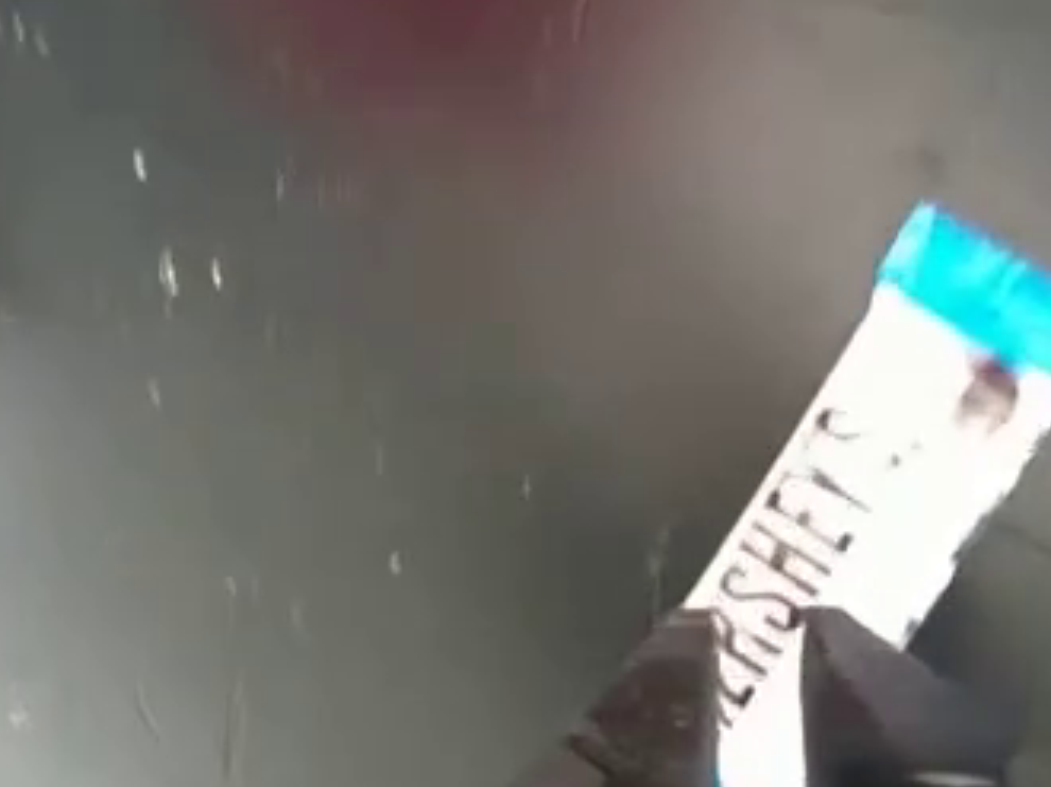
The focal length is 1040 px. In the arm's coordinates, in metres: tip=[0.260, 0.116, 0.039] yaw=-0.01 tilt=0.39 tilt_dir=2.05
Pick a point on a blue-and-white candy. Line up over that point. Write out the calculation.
Blue-and-white candy: pixel (877, 536)
Going straight down, the gripper lands at: (797, 600)
Offset right in the image ≈ 0.012 m
Offset up in the image ≈ 0.013 m
Image right, in the arm's axes = (cos(yaw), sin(yaw)) = (cos(-0.01), sin(-0.01)) = (1.000, -0.010)
Image up, in the arm's axes = (-sin(yaw), cos(yaw)) = (0.010, 1.000)
Move = offset right × image right + offset up × image up = 0.012 × (1.000, -0.010) + 0.013 × (0.010, 1.000) = (0.012, 0.013) m
Target = tip + move = (0.260, 0.116) + (0.012, 0.013) = (0.272, 0.129) m
Distance to move = √(0.012² + 0.013²) = 0.018 m
Lined up before moving (within 0.02 m)? 0.018 < 0.02, so yes
